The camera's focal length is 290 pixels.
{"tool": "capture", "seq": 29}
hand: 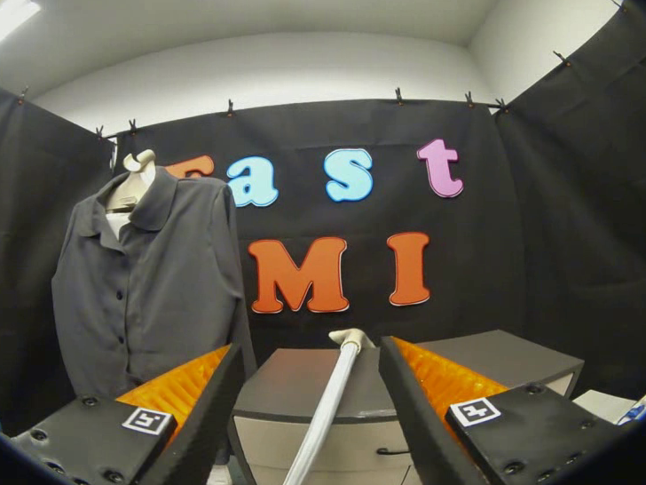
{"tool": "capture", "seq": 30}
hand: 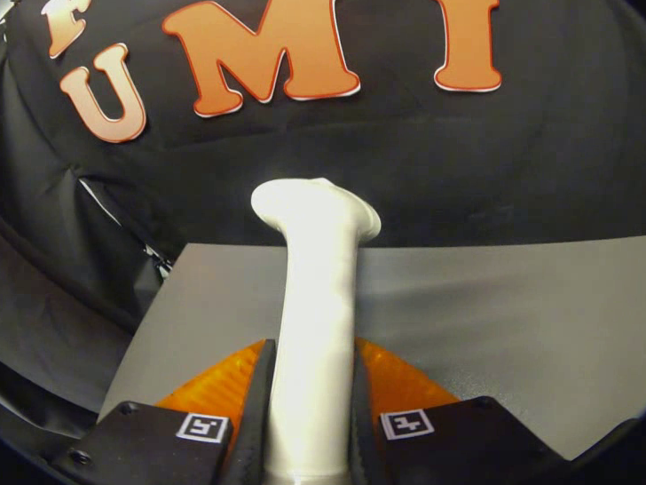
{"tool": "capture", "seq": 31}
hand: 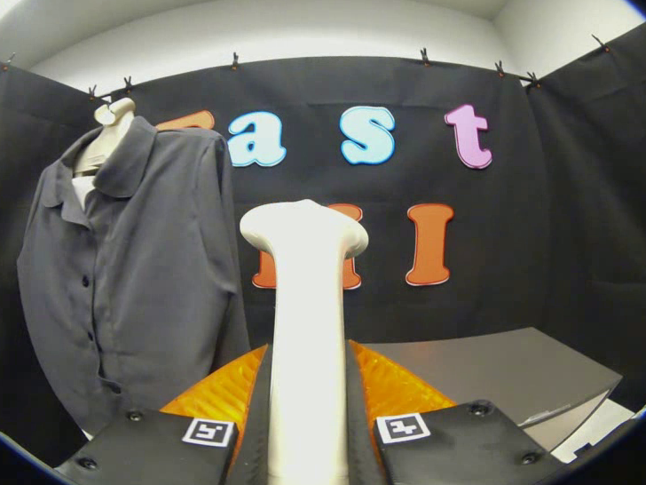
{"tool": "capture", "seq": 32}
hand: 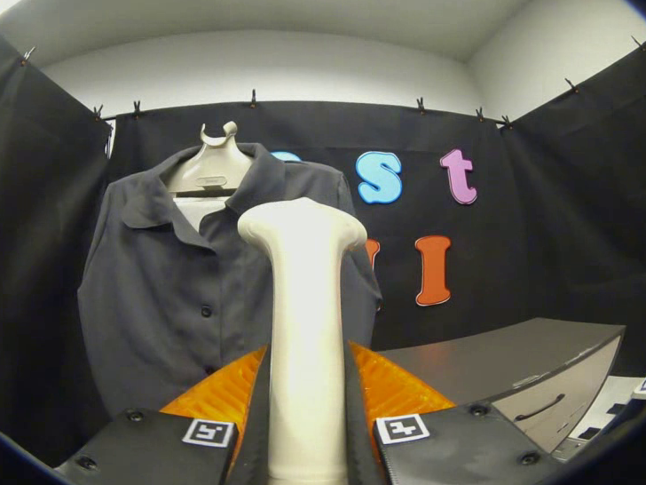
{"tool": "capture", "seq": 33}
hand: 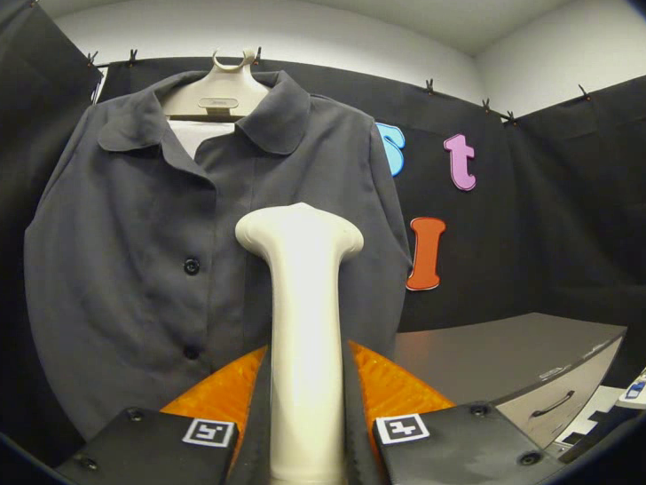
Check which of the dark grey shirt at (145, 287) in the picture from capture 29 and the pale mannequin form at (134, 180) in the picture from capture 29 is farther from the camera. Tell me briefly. The pale mannequin form is further away.
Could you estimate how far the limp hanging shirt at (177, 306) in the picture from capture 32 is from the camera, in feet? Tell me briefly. The limp hanging shirt at (177, 306) in the picture from capture 32 sits about 1.2 ft away.
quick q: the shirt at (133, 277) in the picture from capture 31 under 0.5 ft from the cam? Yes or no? No.
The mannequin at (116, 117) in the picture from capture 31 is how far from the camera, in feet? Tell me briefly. Estimated at 1.2 ft.
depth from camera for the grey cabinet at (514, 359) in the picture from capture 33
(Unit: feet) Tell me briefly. The depth is 1.2 ft.
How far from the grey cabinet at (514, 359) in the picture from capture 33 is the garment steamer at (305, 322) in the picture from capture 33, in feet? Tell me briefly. It's about 1.5 ft.
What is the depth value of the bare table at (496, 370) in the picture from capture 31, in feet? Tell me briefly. 1.2 ft, roughly.
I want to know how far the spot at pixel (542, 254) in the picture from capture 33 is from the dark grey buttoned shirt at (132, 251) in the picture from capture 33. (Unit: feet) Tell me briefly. 4.9 ft or so.
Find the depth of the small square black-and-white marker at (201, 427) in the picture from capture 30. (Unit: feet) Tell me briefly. 0.2 ft.
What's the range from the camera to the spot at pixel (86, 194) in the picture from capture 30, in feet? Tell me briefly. The depth is 3.1 ft.
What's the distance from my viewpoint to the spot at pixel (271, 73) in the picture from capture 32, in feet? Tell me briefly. About 5.4 ft.
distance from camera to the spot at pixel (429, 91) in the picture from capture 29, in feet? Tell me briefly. Depth: 5.6 ft.
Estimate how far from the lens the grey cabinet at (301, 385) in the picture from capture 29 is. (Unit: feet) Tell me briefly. Somewhere near 1.4 ft.
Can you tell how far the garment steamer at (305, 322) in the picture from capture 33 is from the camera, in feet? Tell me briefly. About 0.4 ft from the camera.
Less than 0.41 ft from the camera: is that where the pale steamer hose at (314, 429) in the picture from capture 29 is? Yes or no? No.
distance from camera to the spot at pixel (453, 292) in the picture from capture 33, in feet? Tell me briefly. The camera is 3.7 ft from the spot at pixel (453, 292) in the picture from capture 33.
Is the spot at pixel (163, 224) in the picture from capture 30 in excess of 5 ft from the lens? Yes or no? No.
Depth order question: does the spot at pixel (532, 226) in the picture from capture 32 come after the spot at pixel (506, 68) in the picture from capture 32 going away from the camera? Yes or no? No.
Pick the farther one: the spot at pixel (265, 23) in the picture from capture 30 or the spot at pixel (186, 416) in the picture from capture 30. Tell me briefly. The spot at pixel (265, 23) in the picture from capture 30, I'd say.
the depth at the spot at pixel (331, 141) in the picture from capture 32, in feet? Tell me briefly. Estimated at 3.7 ft.
